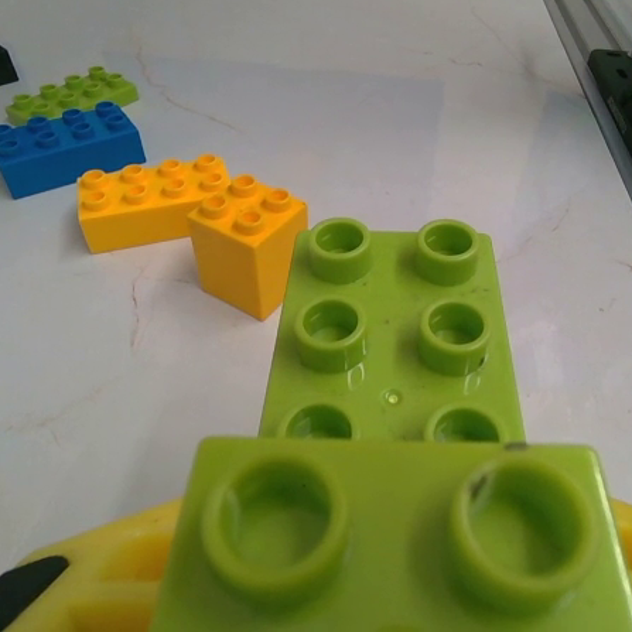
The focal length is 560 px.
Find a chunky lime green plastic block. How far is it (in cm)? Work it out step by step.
Pixel: (304, 536)
Opposite edges: (176, 535), (617, 535)
Apparent span = 617 - 176 = 441 px
True span ≈ 4.0 cm
Depth = focal length · true span / apparent span = 560 · 4.0 / 441 = 5.1 cm
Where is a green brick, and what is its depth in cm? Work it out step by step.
Pixel: (101, 86)
Opposite edges: (10, 105), (130, 82)
Apparent span = √((130 - 10)² + (105 - 82)²) = 122 px
True span ≈ 6.5 cm
Depth = focal length · true span / apparent span = 560 · 6.5 / 122 = 29.8 cm
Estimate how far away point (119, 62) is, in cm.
37.1
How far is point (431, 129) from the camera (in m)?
0.33
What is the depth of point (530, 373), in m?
0.21
